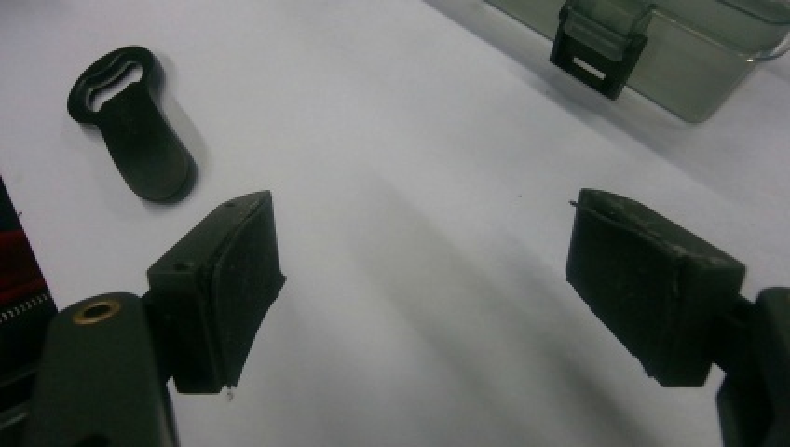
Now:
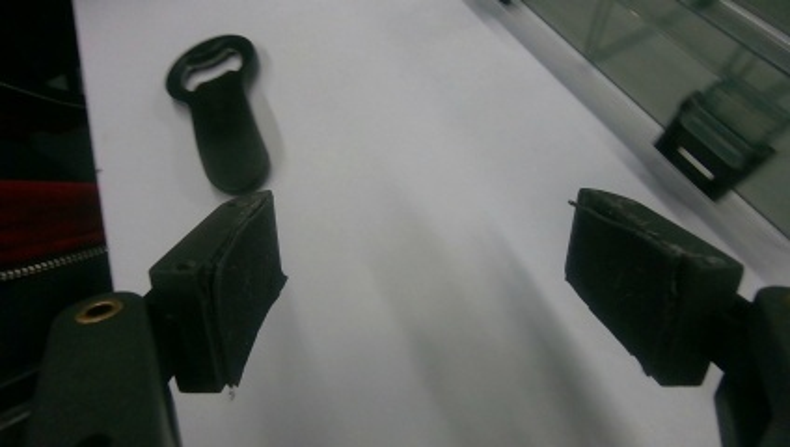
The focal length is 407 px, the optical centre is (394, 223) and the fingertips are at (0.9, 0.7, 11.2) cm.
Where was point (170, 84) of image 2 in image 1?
[74, 110]
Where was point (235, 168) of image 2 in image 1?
[159, 176]
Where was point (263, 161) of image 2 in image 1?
[188, 165]
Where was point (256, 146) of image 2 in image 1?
[177, 152]
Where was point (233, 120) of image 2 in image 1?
[148, 131]
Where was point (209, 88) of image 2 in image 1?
[115, 104]
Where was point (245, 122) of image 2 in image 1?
[162, 131]
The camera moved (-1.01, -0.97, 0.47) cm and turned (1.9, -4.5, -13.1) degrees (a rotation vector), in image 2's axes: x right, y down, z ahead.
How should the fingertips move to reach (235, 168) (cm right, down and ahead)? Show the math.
Match in image 1: (159, 176)
Lens distortion: small
Corrected for the turn = (159, 176) rotated by (-1.9, 4.5, 13.1) degrees = (215, 145)
Disparity in y = 145 - 168 = -23 px
Pixels from centre = 145 - 223 = -78 px
Depth = (focal length × move down - pixels from centre × move ahead) / disparity = (407 × (-0.97) - (-78) × 0.47) / (-23) = (-394.79 - (-36.66)) / (-23) = -358.13 / (-23) = 15.6 cm
Right of the camera = (x - centre x) × depth / focal length = (235 - 394) × 15.6 / 407 = -6.1 cm
Down from the camera = (y - centre y) × depth / focal length = (168 - 223) × 15.6 / 407 = -2.1 cm
Offset = (right, down, depth) - fingertips = (-6.1, -2.1, 15.6) - (0.9, 0.7, 11.2) = (-7.0, -2.8, 4.4) cm
Is that point where the fingertips would close? no
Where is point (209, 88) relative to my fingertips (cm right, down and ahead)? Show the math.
Match in image 1: (115, 104)
Lens distortion: small
Corrected for the turn = (115, 104) rotated by (-1.9, 4.5, 13.1) degrees = (192, 70)
Disparity in y = 70 - 88 = -18 px
Pixels from centre = 70 - 223 = -153 px
Depth = (focal length × move down - pixels from centre × move ahead) / disparity = (407 × (-0.97) - (-153) × 0.47) / (-18) = (-394.79 - (-71.91)) / (-18) = -322.88 / (-18) = 17.9 cm
Right of the camera = (x - centre x) × depth / focal length = (209 - 394) × 17.9 / 407 = -8.1 cm
Down from the camera = (y - centre y) × depth / focal length = (88 - 223) × 17.9 / 407 = -5.9 cm
Offset = (right, down, depth) - fingertips = (-8.1, -5.9, 17.9) - (0.9, 0.7, 11.2) = (-9.0, -6.6, 6.7) cm
Is that point where the fingertips would close? no
